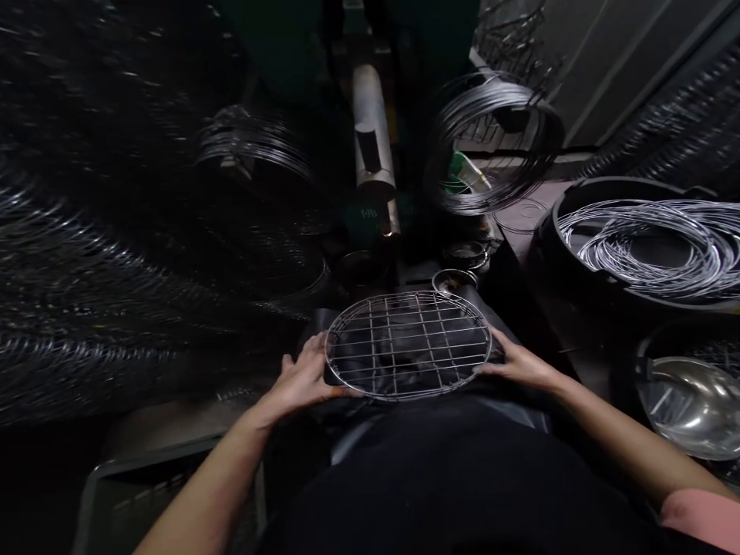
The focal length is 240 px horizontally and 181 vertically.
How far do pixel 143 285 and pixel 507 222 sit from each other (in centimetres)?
86.1

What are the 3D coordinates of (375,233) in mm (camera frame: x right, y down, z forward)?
(28, -215, 925)

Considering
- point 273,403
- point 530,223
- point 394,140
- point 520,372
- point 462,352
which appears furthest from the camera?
point 530,223

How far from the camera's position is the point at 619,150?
772mm

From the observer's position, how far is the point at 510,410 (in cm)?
30.6

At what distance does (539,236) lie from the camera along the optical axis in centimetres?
44.4

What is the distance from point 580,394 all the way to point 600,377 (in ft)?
0.82

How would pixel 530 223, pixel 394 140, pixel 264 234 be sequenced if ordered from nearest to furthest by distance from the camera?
pixel 394 140 < pixel 530 223 < pixel 264 234

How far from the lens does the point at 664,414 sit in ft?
1.08

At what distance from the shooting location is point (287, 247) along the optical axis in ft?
2.71

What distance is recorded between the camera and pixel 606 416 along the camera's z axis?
229 mm

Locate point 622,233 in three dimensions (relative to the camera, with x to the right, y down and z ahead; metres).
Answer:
(0.576, -0.135, 0.450)

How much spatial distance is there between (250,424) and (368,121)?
47.8 centimetres

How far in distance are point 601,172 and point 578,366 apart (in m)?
1.01

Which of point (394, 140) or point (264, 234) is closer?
point (394, 140)

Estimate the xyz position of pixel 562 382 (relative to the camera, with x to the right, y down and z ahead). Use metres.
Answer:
(0.248, 0.182, 0.266)

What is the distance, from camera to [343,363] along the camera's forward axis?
0.46 meters

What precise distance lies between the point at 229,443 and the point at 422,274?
2.771ft

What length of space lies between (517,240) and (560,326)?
0.30 m

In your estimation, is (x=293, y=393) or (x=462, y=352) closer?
(x=293, y=393)

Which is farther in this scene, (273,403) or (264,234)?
(264,234)

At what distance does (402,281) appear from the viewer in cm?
95.3

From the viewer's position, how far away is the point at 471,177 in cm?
75.9
